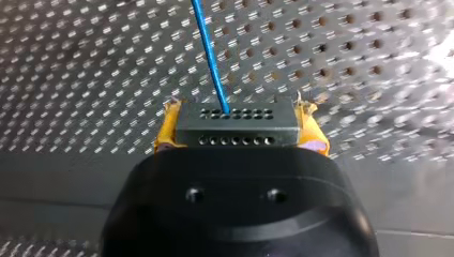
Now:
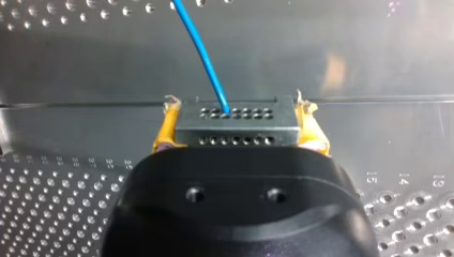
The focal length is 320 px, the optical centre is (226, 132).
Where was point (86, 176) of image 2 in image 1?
[40, 250]
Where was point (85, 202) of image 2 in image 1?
out of view
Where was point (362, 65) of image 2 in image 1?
hidden
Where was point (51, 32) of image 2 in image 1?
[17, 154]
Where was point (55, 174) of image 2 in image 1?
[18, 246]
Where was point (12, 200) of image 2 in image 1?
out of view
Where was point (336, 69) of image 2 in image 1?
hidden
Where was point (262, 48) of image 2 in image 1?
hidden
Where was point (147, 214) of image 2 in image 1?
on the gripper
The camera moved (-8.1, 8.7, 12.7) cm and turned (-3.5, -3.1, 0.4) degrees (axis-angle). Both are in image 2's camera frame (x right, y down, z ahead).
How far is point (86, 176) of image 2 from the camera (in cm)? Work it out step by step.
Match in image 1: (40, 250)
Lens distortion: small
With the camera's turn undone = (40, 250) rotated by (3.5, 3.1, -0.4) degrees = (67, 226)
Parallax in y = 226 - 176 = 50 px
Pixels from centre = 226 - 132 = 94 px
Depth = (focal length × move down - pixels from centre × move ahead) / parallax = (320 × 8.7 - 94 × 12.7) / 50 = (2784 - 1193.8) / 50 = 1590.2 / 50 = 31.8 cm
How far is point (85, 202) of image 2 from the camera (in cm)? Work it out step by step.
Match in image 1: out of view, so can't triangulate
Depth by eye ≈ 32.5 cm
